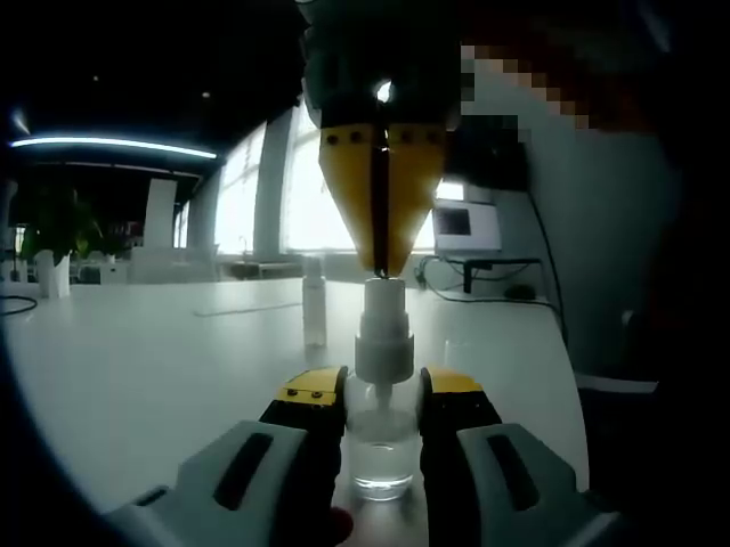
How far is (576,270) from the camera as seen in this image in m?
0.683

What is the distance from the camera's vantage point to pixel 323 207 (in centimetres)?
194.5

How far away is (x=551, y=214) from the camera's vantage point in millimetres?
808

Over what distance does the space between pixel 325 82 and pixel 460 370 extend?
0.849 ft

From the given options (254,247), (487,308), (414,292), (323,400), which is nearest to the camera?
(323,400)

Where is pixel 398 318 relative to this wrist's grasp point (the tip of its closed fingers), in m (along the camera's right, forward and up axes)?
(0.012, -0.040, 0.031)

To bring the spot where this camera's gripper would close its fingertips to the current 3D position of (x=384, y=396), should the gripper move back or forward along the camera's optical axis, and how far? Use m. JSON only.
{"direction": "back", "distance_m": 0.049}

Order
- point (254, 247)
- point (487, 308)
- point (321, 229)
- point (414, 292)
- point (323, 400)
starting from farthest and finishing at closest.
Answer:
point (254, 247), point (321, 229), point (414, 292), point (487, 308), point (323, 400)

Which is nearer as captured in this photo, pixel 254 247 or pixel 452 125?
pixel 452 125

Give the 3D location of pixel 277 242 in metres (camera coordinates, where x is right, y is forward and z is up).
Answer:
(-0.968, 2.346, 0.216)

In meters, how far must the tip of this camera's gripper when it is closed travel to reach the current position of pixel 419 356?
0.169

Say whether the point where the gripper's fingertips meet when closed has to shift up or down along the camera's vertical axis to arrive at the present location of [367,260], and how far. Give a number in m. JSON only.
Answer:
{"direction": "up", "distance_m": 0.051}

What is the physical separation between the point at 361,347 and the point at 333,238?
1.822 m

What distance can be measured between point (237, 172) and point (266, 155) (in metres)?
0.912

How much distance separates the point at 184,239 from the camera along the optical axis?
4.348 meters

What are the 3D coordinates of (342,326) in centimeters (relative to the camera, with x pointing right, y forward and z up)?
(-5.0, 40.2, -10.8)

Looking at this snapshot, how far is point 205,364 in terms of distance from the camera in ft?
0.664

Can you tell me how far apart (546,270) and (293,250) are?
200.5 cm

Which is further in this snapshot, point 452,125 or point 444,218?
point 444,218

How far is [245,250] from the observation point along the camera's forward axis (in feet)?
9.181

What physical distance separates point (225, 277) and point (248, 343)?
2.434 m

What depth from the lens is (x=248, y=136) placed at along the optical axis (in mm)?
3061

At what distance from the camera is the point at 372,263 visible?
88mm

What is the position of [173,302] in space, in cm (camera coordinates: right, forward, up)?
(-52.1, 47.1, -10.4)

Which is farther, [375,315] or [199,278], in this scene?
[199,278]

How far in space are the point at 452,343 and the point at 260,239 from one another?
8.798 ft

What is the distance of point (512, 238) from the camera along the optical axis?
0.972 metres
